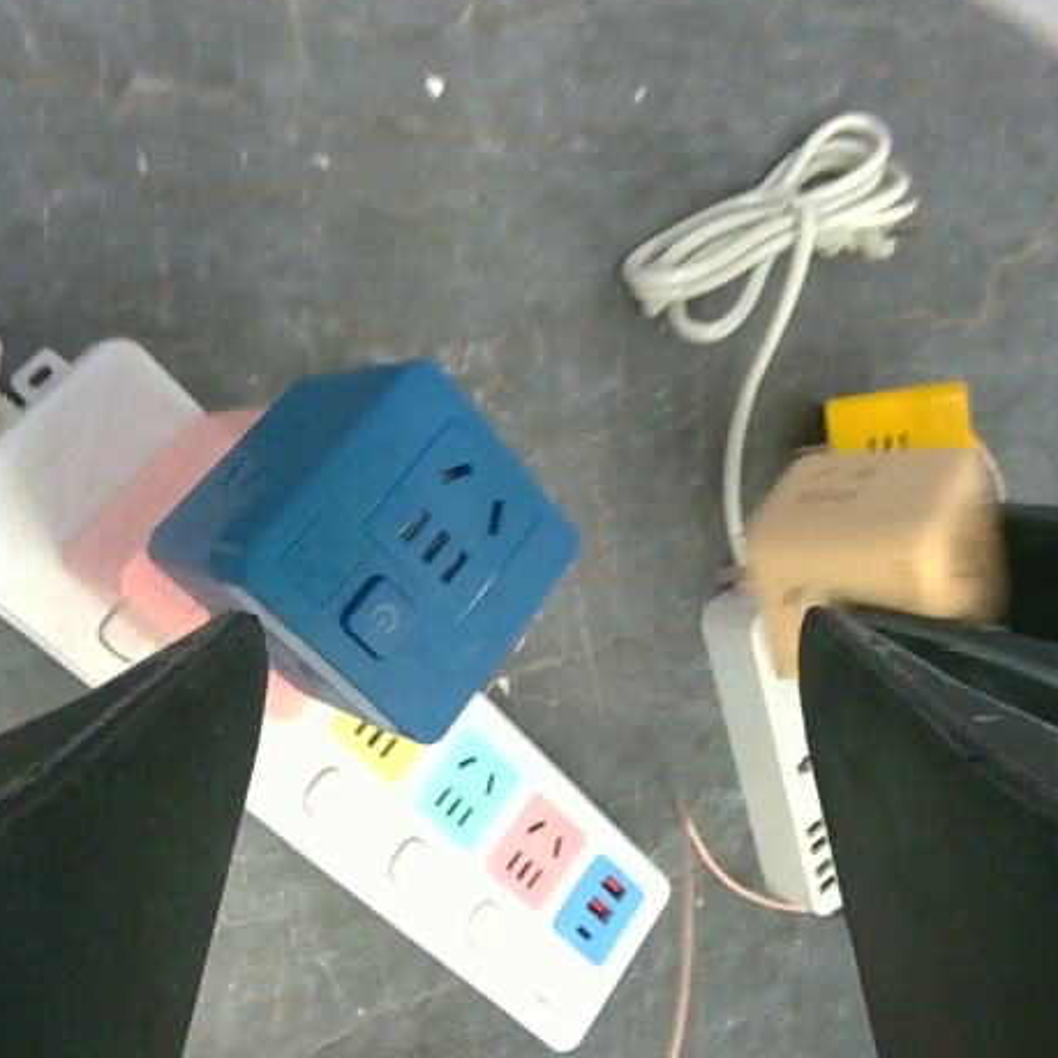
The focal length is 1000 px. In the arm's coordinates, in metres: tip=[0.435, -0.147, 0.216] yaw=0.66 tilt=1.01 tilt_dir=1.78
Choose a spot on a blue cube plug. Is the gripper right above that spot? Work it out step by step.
Blue cube plug: pixel (370, 527)
Where the gripper would land: (373, 601)
Gap right in the image ≈ 0.000 m
Gap up in the image ≈ 0.014 m
Image right, in the arm's axes = (cos(yaw), sin(yaw)) = (cos(0.66), sin(0.66)) = (0.790, 0.613)
Image up, in the arm's axes = (-sin(yaw), cos(yaw)) = (-0.613, 0.790)
Move = gap right * image right + gap up * image up = 0.000 * (0.790, 0.613) + 0.014 * (-0.613, 0.790) = (-0.009, 0.011) m
Goal = tip + move = (0.435, -0.147) + (-0.009, 0.011) = (0.426, -0.136) m
Distance to move = sqrt((-0.009)^2 + 0.011^2) = 0.014 m
Lined up (within 0.02 m)? 0.014 < 0.02, so yes
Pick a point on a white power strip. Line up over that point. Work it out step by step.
White power strip: pixel (772, 816)
Where the gripper would land: (373, 601)
Gap right in the image ≈ 0.266 m
Gap up in the image ≈ -0.130 m
Image right, in the arm's axes = (cos(yaw), sin(yaw)) = (cos(0.66), sin(0.66)) = (0.790, 0.613)
Image up, in the arm's axes = (-sin(yaw), cos(yaw)) = (-0.613, 0.790)
Move = gap right * image right + gap up * image up = 0.266 * (0.790, 0.613) + (-0.130) * (-0.613, 0.790) = (0.290, 0.060) m
Goal = tip + move = (0.435, -0.147) + (0.290, 0.060) = (0.725, -0.087) m
Distance to move = sqrt(0.290^2 + 0.060^2) = 0.296 m
Lined up before the move (within 0.02 m)? 0.296 >= 0.02, so no
